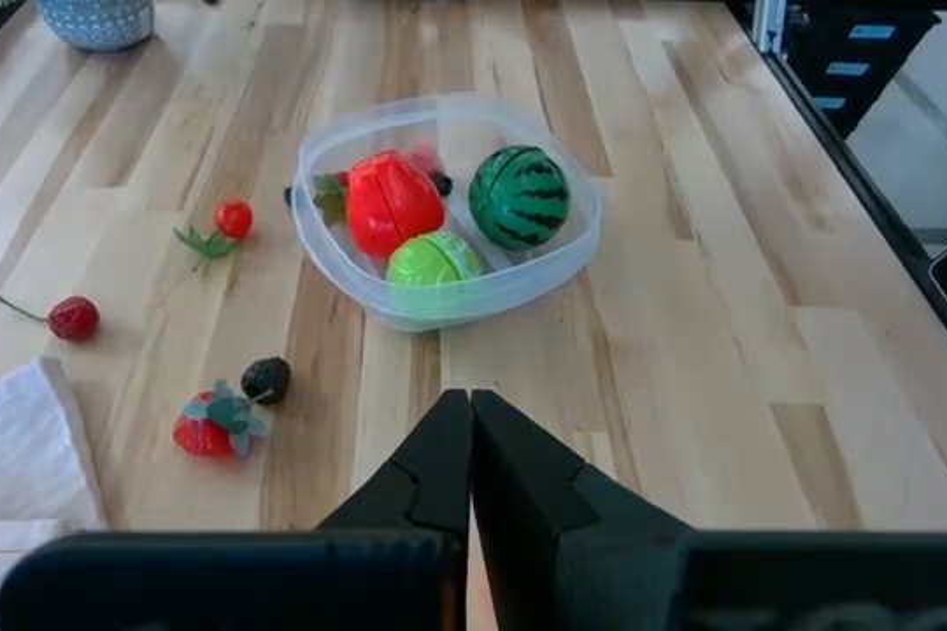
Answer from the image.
If the gripper drifted off the blackberry at <265, 377> and ended up over the striped melon at <518, 186>, which way did it drift, right or left?
Answer:
Right
Printed on a clear overhead transparency and flipped over, which side of the striped melon at <518, 186> would the blackberry at <265, 377> show up on, right or left?
Answer:
Right
